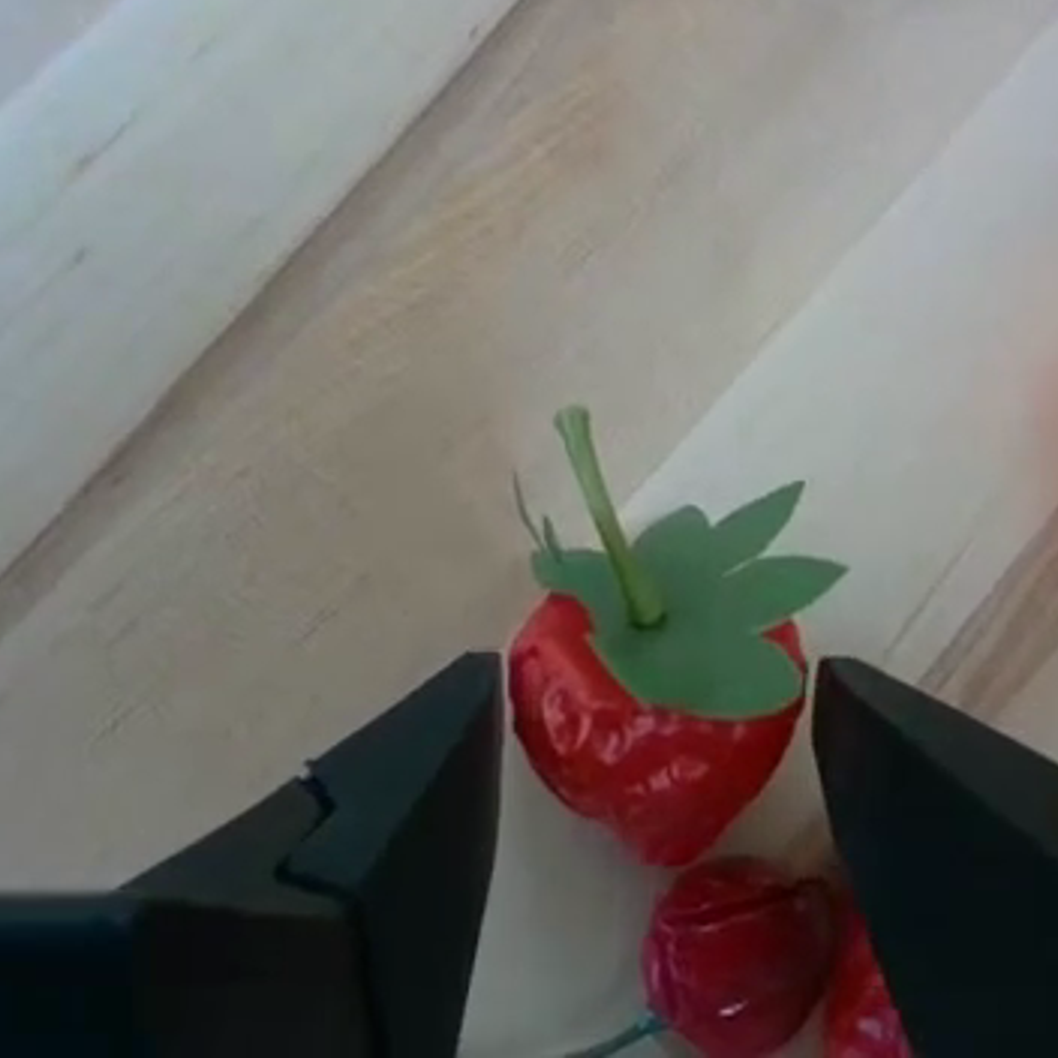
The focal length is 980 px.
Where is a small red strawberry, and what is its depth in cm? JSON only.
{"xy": [656, 677], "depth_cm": 9.8}
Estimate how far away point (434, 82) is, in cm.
12.4
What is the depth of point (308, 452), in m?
0.12
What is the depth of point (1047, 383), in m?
0.13
